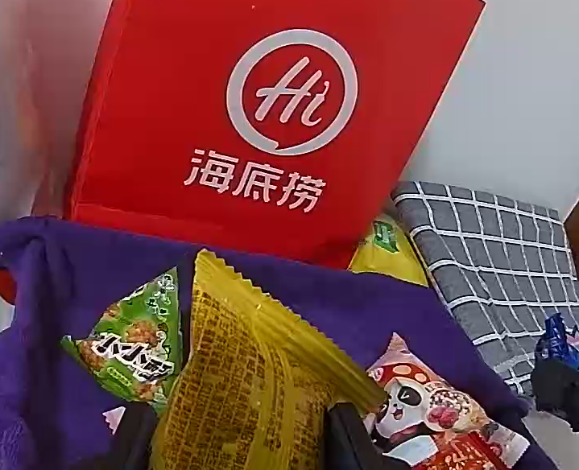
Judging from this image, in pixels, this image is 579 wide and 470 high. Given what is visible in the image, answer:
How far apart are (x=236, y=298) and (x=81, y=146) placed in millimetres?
239

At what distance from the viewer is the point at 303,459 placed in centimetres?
9.0

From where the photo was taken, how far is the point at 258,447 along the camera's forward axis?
3.36 inches

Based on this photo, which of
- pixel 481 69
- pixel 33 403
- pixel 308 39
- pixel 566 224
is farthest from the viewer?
pixel 566 224

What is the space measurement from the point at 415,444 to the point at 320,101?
21.0cm

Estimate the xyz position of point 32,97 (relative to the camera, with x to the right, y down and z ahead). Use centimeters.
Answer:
(-15.3, -8.8, 26.5)

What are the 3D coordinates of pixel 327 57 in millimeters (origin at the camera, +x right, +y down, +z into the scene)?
(25, -109, 289)

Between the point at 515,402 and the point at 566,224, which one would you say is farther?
the point at 566,224

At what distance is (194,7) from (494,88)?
37.0 centimetres

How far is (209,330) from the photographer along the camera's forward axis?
0.095m

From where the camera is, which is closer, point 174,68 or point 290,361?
point 290,361

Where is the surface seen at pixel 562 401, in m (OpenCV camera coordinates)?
(0.121, 0.068, 0.184)

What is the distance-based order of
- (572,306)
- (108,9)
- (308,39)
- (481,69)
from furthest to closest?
(572,306)
(481,69)
(108,9)
(308,39)

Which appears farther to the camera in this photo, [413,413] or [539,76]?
[539,76]

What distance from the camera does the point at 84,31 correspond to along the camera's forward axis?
319 mm

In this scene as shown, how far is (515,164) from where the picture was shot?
0.574 meters

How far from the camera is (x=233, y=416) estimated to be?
8.8 cm

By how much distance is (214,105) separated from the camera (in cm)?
28.6

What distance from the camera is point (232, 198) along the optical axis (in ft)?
1.076

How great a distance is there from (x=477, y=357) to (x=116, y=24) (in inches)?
13.74

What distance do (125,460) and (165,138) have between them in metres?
0.236

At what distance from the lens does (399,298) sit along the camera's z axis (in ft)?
1.346

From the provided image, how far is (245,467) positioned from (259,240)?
27.3cm
